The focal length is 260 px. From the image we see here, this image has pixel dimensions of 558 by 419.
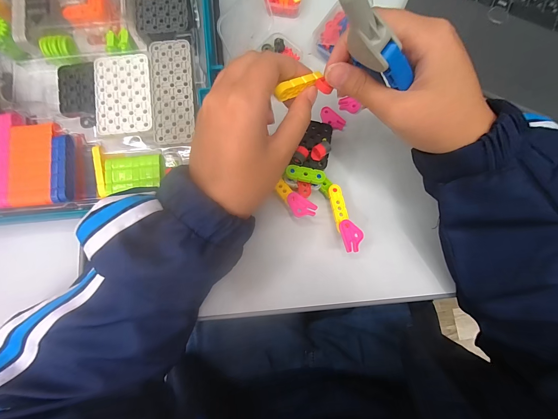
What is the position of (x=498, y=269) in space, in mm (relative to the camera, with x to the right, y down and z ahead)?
(172, 47, 202)

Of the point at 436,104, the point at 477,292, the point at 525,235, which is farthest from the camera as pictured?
the point at 477,292

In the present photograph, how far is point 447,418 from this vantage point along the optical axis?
21.3 centimetres

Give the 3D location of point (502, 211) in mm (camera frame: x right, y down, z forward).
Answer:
(160, 1, 184)

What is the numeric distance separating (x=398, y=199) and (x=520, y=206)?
0.10 meters

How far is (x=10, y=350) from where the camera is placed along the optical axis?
7.39 inches

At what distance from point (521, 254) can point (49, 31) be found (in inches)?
17.96

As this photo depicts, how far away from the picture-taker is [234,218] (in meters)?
0.18

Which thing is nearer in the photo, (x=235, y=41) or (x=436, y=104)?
(x=436, y=104)

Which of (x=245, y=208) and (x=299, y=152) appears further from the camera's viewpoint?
(x=299, y=152)

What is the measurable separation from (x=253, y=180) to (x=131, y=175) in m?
0.13

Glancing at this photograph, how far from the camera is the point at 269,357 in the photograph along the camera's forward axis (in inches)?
14.85

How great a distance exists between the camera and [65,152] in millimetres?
233

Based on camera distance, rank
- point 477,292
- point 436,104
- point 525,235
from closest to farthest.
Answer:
point 436,104 → point 525,235 → point 477,292

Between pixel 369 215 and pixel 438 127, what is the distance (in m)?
0.12

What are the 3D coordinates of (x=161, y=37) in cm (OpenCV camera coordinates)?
(-11.1, -16.4, 24.5)

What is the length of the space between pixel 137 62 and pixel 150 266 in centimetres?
19.8

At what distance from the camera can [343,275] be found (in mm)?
264

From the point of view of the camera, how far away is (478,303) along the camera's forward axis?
23.1cm

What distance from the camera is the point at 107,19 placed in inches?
9.78

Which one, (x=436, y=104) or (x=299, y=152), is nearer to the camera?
(x=436, y=104)

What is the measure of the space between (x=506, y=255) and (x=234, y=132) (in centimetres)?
22.0

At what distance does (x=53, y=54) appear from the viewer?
244 mm
